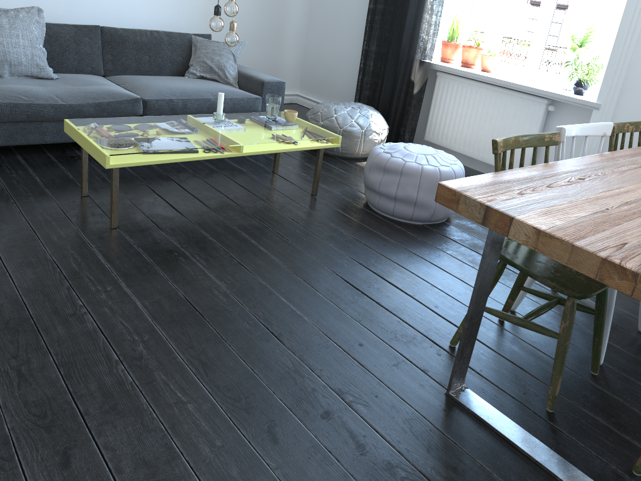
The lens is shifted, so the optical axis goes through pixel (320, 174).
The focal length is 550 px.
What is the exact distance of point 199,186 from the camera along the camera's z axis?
3294mm

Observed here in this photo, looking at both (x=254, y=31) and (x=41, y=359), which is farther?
(x=254, y=31)

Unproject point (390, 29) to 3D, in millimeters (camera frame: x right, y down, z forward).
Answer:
(599, -1249, 4731)

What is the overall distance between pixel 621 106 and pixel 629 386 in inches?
81.3

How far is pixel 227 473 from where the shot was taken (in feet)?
4.70

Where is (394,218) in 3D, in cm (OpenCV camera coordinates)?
(43, 26, 326)

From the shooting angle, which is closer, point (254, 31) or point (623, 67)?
point (623, 67)

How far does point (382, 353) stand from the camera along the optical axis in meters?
2.01

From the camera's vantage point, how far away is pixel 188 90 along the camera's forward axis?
13.1 ft

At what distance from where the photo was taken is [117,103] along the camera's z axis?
3.56 meters

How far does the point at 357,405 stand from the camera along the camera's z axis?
68.4 inches

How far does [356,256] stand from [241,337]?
89 cm

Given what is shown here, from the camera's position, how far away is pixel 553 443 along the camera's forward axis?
5.58 ft

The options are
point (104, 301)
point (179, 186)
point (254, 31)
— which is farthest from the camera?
point (254, 31)

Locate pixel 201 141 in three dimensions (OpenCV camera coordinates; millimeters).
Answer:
(-2401, -675, 11098)

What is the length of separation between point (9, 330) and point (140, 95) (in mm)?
2195

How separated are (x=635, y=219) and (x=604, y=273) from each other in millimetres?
399

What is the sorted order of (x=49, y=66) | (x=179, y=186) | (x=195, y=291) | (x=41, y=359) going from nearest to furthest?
(x=41, y=359), (x=195, y=291), (x=179, y=186), (x=49, y=66)

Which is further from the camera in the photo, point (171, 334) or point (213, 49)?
point (213, 49)

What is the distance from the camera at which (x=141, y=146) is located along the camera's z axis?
10.8 meters

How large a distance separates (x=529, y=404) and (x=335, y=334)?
2.31 ft

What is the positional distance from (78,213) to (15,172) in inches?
26.4

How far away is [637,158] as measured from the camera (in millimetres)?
2406
